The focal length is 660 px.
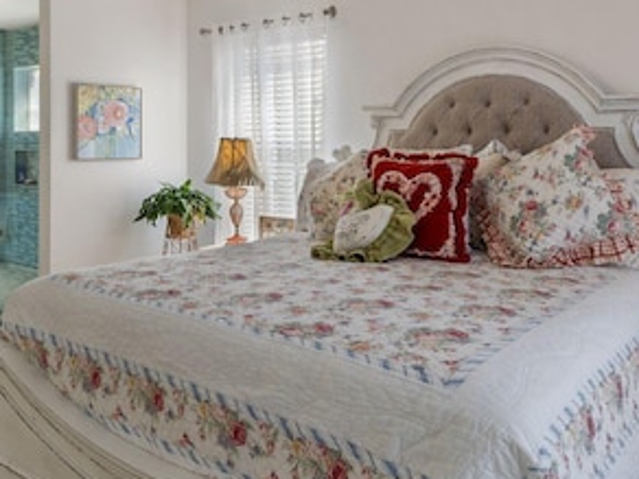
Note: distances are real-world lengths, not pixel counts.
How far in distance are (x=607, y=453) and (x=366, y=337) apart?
556mm

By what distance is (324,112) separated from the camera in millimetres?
3885

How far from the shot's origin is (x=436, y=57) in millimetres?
3410

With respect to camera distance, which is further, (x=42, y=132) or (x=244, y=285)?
(x=42, y=132)

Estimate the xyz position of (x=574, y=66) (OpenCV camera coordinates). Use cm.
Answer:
(118, -80, 290)

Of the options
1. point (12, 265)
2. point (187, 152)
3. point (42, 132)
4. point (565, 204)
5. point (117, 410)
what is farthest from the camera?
point (12, 265)

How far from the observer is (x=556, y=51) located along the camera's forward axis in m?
3.00

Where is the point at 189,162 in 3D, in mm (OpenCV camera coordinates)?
(-945, -577, 4806)

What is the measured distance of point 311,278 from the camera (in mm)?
2135

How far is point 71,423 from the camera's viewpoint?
6.25 ft

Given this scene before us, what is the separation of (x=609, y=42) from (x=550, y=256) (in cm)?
120

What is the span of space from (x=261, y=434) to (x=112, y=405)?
553 mm

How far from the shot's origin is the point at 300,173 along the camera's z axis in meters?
4.05

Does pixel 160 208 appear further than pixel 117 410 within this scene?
Yes

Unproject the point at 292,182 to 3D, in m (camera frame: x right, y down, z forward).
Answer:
(-0.17, -0.37, 4.11)

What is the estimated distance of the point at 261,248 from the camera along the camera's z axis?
9.09 ft

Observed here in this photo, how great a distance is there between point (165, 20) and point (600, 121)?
3113mm

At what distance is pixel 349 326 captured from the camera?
1.58 meters

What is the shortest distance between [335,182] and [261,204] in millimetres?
1404

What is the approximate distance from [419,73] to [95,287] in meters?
2.15

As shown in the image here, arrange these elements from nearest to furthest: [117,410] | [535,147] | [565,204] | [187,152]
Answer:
[117,410] → [565,204] → [535,147] → [187,152]

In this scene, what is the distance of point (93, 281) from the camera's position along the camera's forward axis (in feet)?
6.85
